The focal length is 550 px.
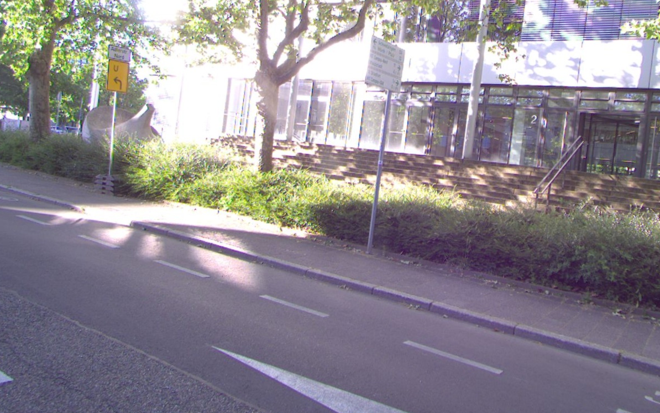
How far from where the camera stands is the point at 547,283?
7869 mm

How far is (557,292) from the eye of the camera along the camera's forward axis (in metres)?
7.69

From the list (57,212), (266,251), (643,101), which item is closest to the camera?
(266,251)

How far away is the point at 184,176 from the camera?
43.4ft

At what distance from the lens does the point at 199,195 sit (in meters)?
12.6

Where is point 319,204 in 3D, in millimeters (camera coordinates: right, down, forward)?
(-171, -51, 10663)

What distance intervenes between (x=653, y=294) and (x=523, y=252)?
190 cm

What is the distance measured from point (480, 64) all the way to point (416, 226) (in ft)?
33.8

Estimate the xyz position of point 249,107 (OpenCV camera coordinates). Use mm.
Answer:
(-4404, -5298, 30687)

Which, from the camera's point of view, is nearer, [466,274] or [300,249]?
[466,274]

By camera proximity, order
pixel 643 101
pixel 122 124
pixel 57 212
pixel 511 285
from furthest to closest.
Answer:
pixel 643 101
pixel 122 124
pixel 57 212
pixel 511 285

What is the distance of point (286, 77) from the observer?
1222cm

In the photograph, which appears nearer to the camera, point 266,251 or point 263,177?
point 266,251

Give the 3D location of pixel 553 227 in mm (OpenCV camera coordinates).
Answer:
(3676, 337, 8650)

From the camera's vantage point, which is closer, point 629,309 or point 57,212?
point 629,309

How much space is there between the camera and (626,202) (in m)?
13.7

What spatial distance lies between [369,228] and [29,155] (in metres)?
12.3

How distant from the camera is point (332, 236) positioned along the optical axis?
34.3 feet

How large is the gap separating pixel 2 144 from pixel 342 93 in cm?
2158

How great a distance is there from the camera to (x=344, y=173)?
18.7 meters

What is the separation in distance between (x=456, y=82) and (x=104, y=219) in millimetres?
15879

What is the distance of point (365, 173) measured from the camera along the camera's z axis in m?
18.5

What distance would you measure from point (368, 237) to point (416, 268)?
1339 millimetres
